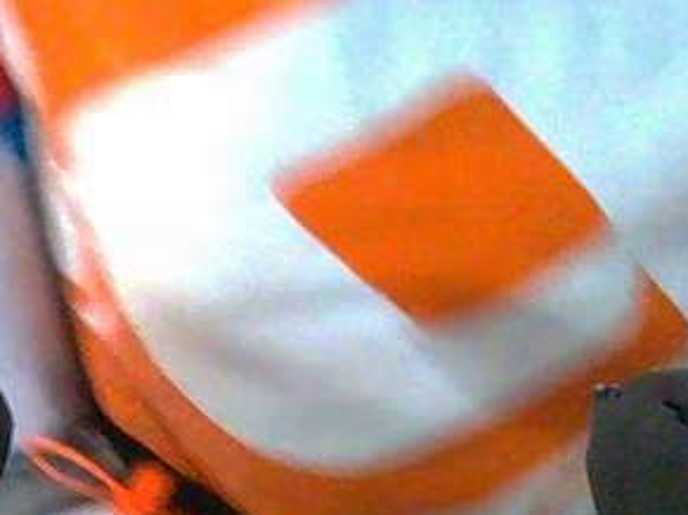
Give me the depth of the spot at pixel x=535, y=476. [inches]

10.5 inches.

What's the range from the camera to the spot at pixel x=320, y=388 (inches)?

9.2 inches.

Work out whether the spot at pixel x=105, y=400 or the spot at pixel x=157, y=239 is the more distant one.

The spot at pixel x=105, y=400.

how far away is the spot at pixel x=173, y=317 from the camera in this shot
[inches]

9.0 inches.

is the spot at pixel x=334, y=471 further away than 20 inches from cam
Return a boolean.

False

